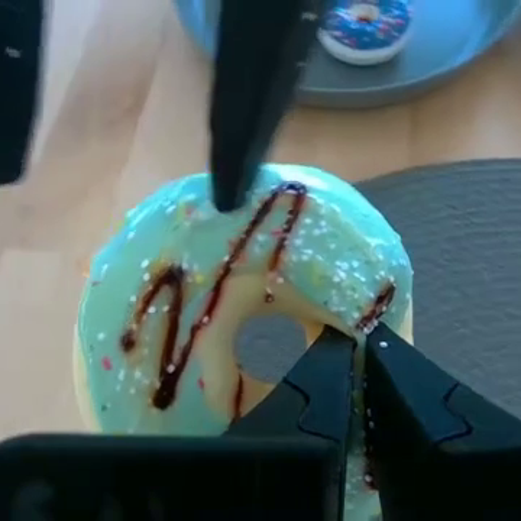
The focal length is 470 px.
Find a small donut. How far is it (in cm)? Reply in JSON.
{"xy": [363, 34], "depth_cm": 24.0}
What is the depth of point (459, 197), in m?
0.220
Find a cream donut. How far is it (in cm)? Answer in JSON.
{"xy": [300, 255], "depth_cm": 9.8}
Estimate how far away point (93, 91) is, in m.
0.259
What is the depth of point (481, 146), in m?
0.232
